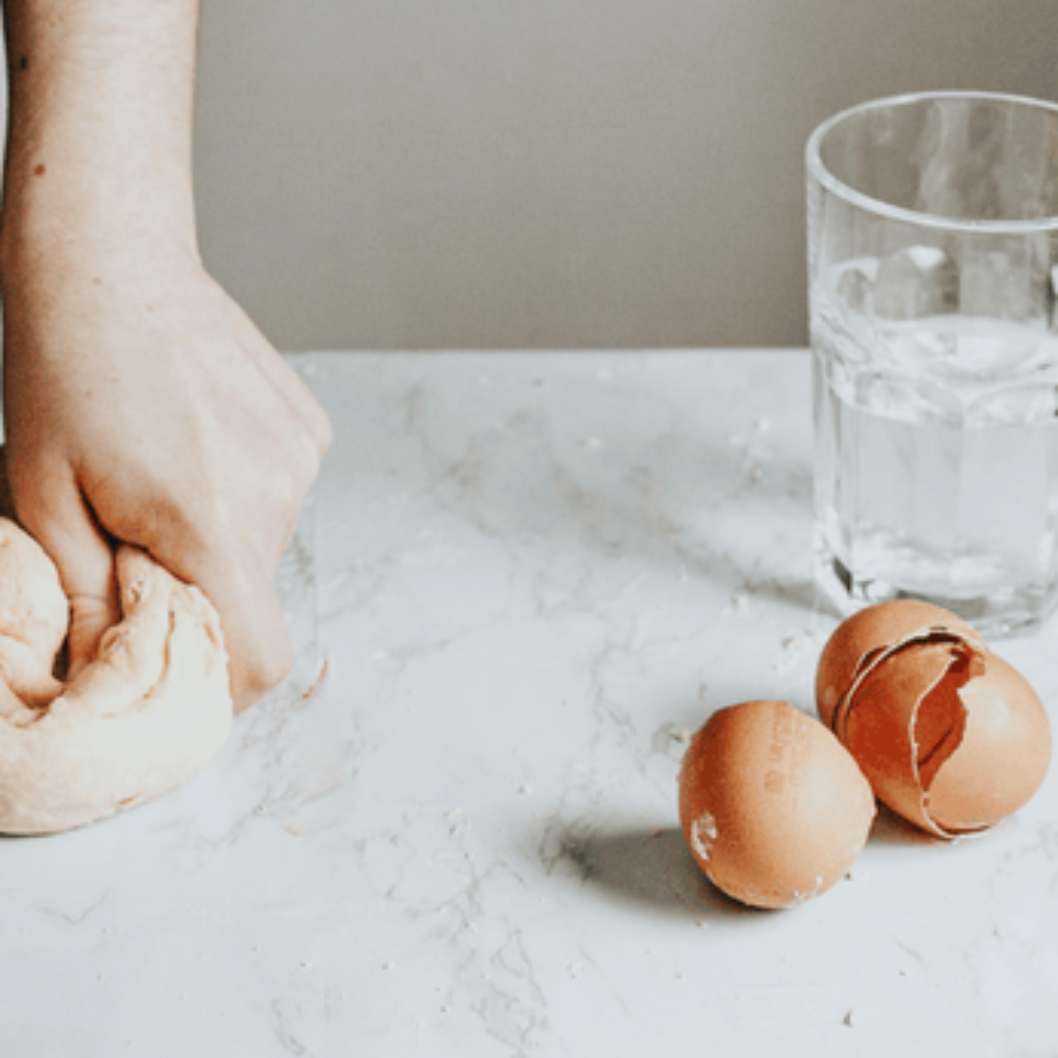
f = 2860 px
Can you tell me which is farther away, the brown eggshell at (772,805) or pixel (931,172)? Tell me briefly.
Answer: Pixel (931,172) lies farther out.
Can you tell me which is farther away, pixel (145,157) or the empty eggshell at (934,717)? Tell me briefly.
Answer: Pixel (145,157) lies farther out.
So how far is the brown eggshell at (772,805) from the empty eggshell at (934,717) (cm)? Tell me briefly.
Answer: Roughly 5.1 cm in a straight line.
